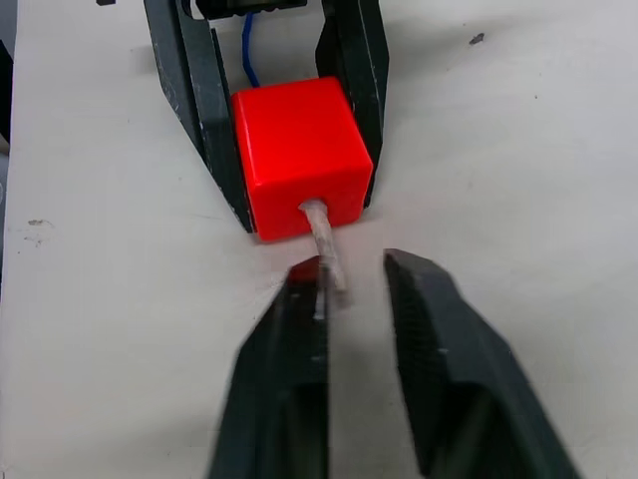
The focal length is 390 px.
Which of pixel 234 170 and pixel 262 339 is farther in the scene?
pixel 234 170

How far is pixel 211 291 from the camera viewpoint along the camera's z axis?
0.10 metres

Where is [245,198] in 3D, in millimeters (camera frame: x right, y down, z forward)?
(-19, -10, 103)

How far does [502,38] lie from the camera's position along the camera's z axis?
5.98 inches

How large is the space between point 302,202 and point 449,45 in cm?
9.7

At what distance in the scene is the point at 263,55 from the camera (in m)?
0.14

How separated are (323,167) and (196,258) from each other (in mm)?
44

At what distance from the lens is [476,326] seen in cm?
6.6

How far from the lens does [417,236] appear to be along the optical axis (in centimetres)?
11.2

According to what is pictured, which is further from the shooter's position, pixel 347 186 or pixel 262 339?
pixel 347 186

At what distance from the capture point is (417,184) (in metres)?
0.12

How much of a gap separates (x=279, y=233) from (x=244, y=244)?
11 millimetres

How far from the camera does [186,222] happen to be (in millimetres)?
112

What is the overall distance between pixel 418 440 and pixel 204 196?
84 millimetres

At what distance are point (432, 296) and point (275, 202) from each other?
1.78 inches

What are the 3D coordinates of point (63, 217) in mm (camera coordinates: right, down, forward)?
(-73, -6, 111)

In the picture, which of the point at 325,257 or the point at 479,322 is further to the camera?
the point at 325,257

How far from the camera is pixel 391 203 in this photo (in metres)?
0.12

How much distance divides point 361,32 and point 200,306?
3.50 inches

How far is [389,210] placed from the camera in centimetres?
11.6

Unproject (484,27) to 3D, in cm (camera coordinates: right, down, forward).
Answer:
(6.6, -8.3, 15.4)
